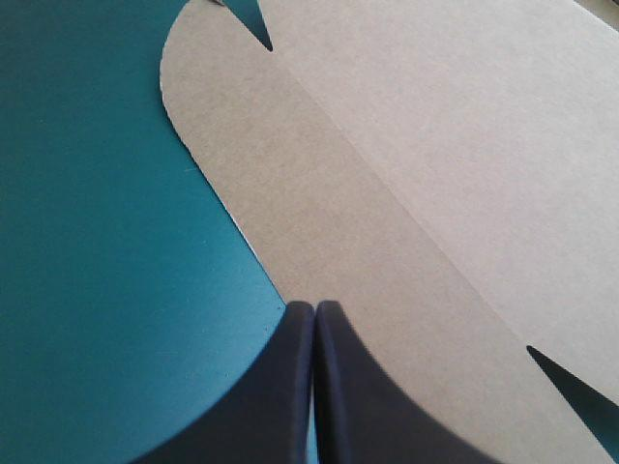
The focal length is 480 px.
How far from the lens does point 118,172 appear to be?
0.348 metres

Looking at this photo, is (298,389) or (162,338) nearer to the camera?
(298,389)

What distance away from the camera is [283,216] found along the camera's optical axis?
13.20 inches

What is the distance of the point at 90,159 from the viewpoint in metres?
0.353

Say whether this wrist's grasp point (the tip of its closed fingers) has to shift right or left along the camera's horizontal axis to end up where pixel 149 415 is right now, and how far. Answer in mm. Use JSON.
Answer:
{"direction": "left", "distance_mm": 90}

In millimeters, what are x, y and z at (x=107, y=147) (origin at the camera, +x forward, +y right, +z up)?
(359, -150, 47)

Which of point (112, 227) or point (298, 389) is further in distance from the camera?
point (112, 227)

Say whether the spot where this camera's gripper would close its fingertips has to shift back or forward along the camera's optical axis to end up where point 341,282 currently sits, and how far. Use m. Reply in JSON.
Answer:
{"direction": "forward", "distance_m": 0.191}

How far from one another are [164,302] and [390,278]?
0.478 ft

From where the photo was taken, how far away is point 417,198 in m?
0.337

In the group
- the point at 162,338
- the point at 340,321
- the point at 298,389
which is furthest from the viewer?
the point at 162,338

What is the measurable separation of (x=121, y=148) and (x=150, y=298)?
12.4 cm

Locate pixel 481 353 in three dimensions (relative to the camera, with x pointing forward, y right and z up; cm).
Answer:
(28.7, 10.3, -8.6)

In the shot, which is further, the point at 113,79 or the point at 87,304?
the point at 113,79

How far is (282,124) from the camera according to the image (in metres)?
0.370

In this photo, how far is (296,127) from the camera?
14.52 inches

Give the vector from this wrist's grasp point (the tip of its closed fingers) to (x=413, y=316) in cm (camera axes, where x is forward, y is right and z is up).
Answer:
(18.2, 6.5, -3.6)

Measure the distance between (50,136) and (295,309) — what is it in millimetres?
323

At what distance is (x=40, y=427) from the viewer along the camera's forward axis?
0.262 metres

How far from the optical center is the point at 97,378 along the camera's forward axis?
27.6 centimetres

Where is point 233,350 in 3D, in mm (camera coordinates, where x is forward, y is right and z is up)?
(288, -45, -85)

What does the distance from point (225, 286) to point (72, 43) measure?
26.4cm

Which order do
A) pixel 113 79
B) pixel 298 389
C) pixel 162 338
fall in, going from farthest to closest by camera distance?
pixel 113 79, pixel 162 338, pixel 298 389

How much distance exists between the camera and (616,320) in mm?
293

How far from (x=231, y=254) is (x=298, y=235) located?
47 mm

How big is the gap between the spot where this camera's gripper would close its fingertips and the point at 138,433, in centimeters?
19.1

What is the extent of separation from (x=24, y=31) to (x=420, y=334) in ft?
1.339
